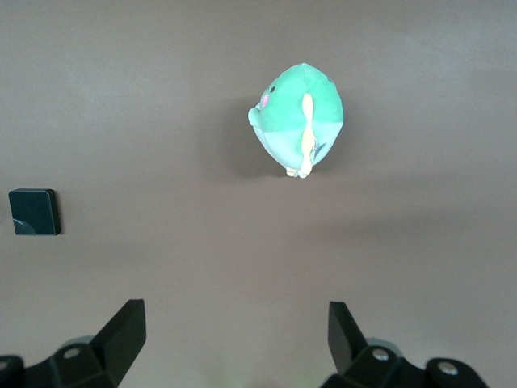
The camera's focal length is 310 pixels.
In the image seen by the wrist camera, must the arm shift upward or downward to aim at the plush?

Up

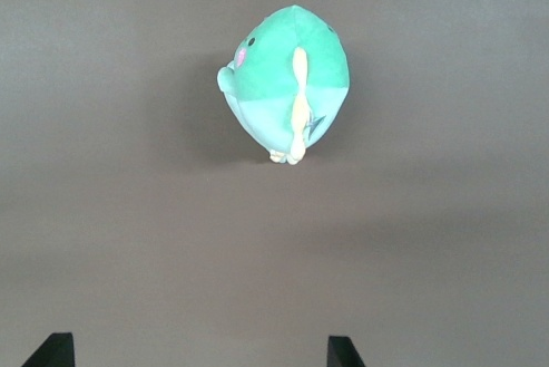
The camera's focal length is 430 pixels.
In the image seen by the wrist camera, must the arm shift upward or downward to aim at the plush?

Up

